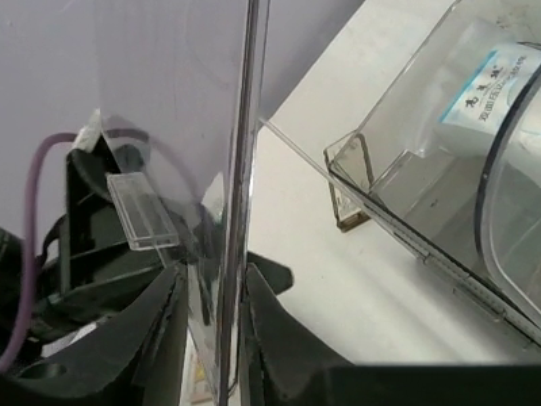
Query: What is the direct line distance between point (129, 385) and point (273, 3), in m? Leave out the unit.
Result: 0.79
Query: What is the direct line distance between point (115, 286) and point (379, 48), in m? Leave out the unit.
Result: 0.56
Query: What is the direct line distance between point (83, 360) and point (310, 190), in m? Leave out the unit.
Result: 0.60
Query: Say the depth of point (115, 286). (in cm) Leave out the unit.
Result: 28
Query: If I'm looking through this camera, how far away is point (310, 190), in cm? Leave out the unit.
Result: 67
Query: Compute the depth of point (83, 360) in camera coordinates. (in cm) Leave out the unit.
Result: 8
